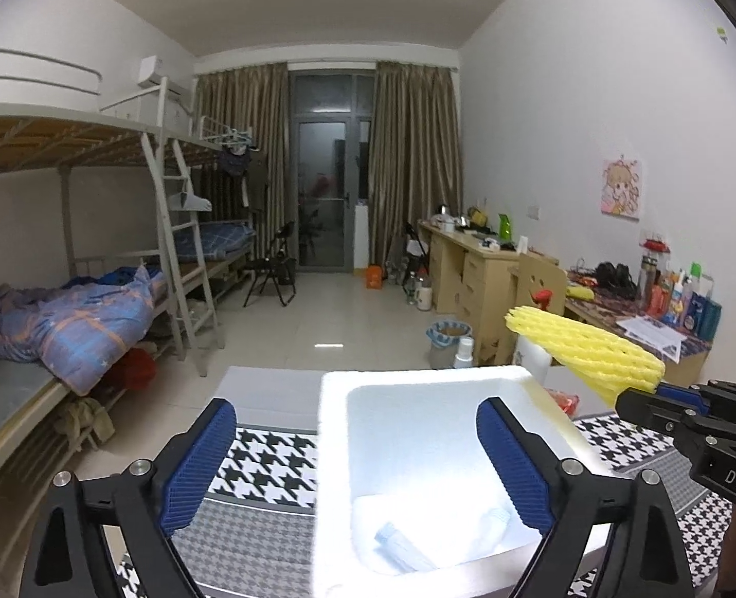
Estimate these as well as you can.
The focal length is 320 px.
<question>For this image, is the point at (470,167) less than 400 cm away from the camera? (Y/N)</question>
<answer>Y.</answer>
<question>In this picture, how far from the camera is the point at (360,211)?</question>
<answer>376 cm.</answer>
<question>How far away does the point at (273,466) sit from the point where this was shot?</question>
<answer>32 cm.</answer>
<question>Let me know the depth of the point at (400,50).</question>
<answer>306 cm.</answer>
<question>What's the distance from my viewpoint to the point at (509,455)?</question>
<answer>8 cm.</answer>
